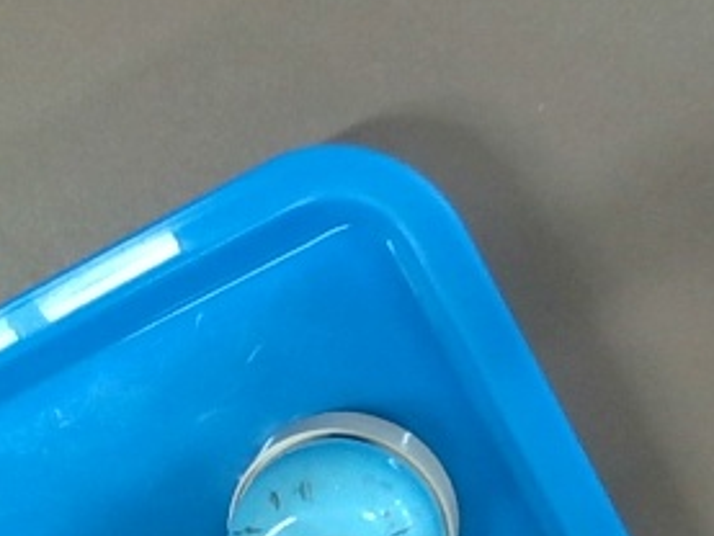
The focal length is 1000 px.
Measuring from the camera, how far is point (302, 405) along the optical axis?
291mm

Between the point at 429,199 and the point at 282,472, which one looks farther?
the point at 282,472

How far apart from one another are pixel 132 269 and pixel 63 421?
71 mm

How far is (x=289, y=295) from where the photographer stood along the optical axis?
28.5 cm

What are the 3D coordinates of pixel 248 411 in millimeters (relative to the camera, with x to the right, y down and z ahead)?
(-30, 41, 294)

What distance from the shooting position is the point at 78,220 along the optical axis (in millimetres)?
295

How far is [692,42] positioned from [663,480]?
122mm

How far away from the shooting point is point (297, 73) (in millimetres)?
275

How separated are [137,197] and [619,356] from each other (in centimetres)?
14.3

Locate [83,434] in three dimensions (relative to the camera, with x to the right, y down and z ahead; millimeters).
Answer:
(-79, 48, 306)

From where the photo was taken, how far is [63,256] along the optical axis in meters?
0.298

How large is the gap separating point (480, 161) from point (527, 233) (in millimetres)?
24

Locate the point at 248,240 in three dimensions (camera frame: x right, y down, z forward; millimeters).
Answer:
(-27, -7, 260)

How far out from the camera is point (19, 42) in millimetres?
288

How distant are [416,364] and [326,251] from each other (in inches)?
1.60

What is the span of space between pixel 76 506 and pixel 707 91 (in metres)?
0.219

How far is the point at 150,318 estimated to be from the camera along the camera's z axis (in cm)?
29.1

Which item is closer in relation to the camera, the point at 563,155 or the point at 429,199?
the point at 429,199

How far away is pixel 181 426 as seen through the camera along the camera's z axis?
0.982 ft

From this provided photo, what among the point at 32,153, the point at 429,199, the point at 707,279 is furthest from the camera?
the point at 32,153

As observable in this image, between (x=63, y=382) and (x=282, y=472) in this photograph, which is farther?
(x=63, y=382)

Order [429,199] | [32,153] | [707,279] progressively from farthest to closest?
[32,153]
[707,279]
[429,199]

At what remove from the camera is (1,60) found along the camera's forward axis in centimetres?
29.0
